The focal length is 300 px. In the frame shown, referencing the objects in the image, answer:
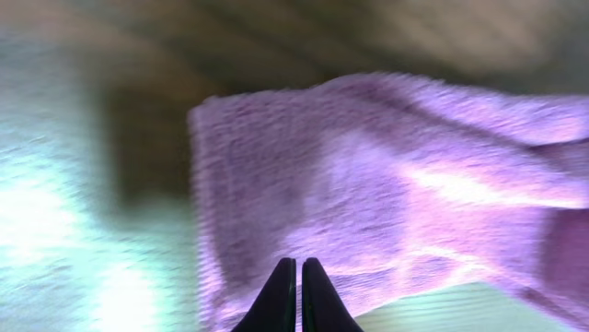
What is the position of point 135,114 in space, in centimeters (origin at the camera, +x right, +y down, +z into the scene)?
(-4.8, -1.5, 8.8)

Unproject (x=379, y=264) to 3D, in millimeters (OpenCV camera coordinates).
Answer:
(35, 42, 127)

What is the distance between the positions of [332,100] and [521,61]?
12.0 cm

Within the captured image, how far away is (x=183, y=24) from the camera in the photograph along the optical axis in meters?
0.087

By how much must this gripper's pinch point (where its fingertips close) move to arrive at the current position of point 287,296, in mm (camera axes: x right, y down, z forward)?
(-1, -4, -27)

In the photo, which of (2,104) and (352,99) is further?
(352,99)

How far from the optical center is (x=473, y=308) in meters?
0.206

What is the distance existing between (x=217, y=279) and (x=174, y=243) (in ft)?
0.066

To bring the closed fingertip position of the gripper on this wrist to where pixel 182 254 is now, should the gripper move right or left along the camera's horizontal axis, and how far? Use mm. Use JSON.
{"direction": "left", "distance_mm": 40}

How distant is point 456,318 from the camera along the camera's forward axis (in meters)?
0.200

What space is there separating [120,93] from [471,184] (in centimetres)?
14.1

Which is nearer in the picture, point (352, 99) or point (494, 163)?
point (352, 99)

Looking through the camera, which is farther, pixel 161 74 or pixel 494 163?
pixel 494 163

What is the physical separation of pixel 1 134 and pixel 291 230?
0.087 metres

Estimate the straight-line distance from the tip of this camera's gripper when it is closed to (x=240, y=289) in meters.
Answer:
0.026

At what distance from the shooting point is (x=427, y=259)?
0.453 feet

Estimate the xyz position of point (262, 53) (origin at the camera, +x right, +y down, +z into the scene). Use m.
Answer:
(-0.011, -0.037, 0.099)

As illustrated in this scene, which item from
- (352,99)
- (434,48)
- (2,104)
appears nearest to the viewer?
(2,104)

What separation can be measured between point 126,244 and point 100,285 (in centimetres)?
1.6

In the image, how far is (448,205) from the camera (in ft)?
0.437

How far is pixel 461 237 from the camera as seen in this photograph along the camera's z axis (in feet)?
0.469

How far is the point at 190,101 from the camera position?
9.4 cm

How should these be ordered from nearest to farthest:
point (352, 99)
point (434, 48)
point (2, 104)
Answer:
point (2, 104), point (352, 99), point (434, 48)

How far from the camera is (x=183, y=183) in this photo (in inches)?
3.94

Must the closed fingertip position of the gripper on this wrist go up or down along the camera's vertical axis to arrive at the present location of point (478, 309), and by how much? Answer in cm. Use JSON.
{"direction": "down", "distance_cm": 6.7}

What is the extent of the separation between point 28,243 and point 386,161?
11.8 cm

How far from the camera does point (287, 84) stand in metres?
0.105
